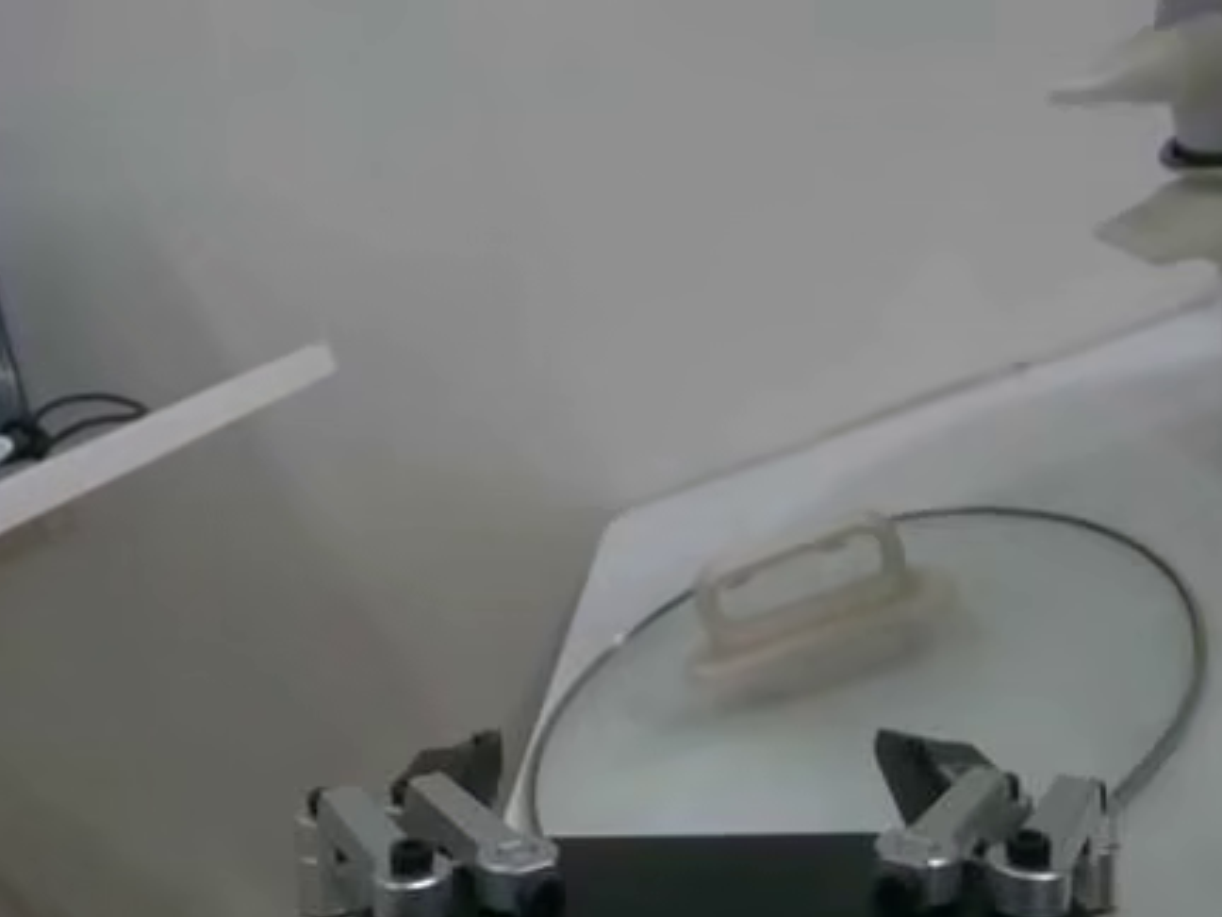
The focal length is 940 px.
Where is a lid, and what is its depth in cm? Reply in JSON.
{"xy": [1050, 663], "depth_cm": 35.9}
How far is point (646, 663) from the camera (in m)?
0.49
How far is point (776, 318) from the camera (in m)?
0.69
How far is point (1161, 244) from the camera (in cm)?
34.7
